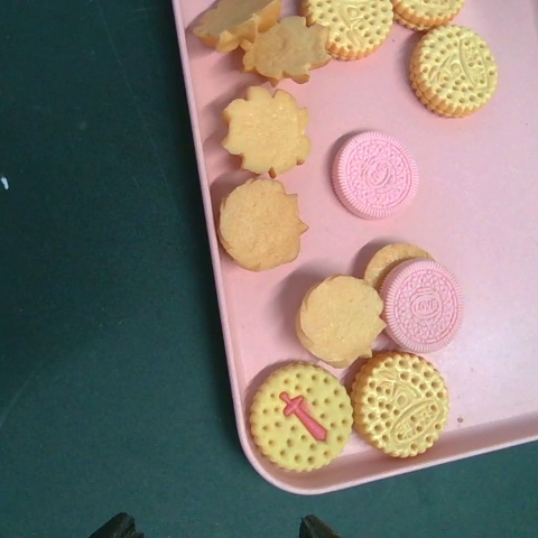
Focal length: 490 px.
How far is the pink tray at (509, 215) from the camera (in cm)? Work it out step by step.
Physical size ≈ 21.2 cm
Opposite edges: (386, 42), (450, 461)
Apparent size = √((450 - 386)² + (461 - 42)²) = 424 px
Distance from the camera = focal length · physical size / apparent size = 490 · 21.2 / 424 = 24.5 cm
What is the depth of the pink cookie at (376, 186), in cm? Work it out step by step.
Physical size ≈ 4.3 cm
Opposite edges: (376, 132), (376, 218)
Apparent size = 218 - 132 = 86 px
Distance from the camera = focal length · physical size / apparent size = 490 · 4.3 / 86 = 24.5 cm
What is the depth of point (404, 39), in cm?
25.6
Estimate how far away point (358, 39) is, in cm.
24.0
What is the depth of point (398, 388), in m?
0.224
